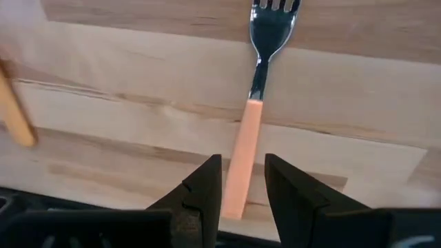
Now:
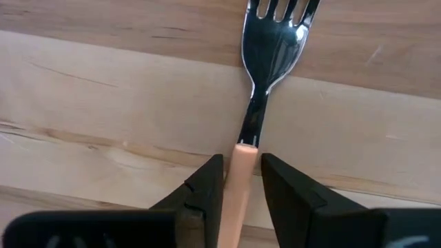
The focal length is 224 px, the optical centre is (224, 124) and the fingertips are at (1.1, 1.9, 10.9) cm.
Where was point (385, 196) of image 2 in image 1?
[372, 140]
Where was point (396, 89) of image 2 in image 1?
[370, 54]
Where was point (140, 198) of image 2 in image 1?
[187, 143]
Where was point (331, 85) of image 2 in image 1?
[320, 53]
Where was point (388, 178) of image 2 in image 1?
[373, 125]
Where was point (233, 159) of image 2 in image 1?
[247, 110]
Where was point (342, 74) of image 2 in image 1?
[326, 45]
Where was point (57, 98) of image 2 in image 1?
[127, 70]
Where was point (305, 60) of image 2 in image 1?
[297, 35]
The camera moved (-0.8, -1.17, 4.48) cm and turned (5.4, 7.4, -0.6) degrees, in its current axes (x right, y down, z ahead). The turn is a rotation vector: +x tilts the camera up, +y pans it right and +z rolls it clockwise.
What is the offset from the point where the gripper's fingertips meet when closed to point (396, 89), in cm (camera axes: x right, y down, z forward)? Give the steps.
Same point in image 1: (370, 54)
Lens distortion: small
Without the rotation = (370, 54) rotated by (-5.4, -7.4, 0.6) degrees = (330, 82)
Shift in x = 330 - 396 = -66 px
Pixels from centre = 330 - 224 = 106 px
Depth = (focal length × move right - pixels from centre × move ahead) / shift = (224 × (-0.8) - 106 × 4.48) / (-66) = (-179.2 - 474.88) / (-66) = -654.08 / (-66) = 9.9 cm
Right of the camera = (x - centre x) × depth / focal length = (396 - 224) × 9.9 / 224 = 7.6 cm
Down from the camera = (y - centre y) × depth / focal length = (89 - 124) × 9.9 / 224 = -1.5 cm
From the fingertips = (right, down, depth) - fingertips = (7.6, -1.5, 9.9) - (1.1, 1.9, 10.9) = (6.5, -3.4, -1.0) cm
Between the fingers? no
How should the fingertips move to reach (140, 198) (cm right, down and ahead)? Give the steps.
Same point in image 1: (187, 143)
Lens distortion: small
Without the rotation = (187, 143) rotated by (-5.4, -7.4, 0.6) degrees = (155, 165)
Shift in y = 165 - 198 = -33 px
Pixels from centre = 165 - 124 = 41 px
Depth = (focal length × move down - pixels from centre × move ahead) / shift = (224 × (-1.17) - 41 × 4.48) / (-33) = (-262.08 - 183.68) / (-33) = -445.76 / (-33) = 13.5 cm
Right of the camera = (x - centre x) × depth / focal length = (140 - 224) × 13.5 / 224 = -5.1 cm
Down from the camera = (y - centre y) × depth / focal length = (198 - 124) × 13.5 / 224 = 4.5 cm
From the fingertips = (right, down, depth) - fingertips = (-5.1, 4.5, 13.5) - (1.1, 1.9, 10.9) = (-6.2, 2.6, 2.6) cm
Between the fingers? no
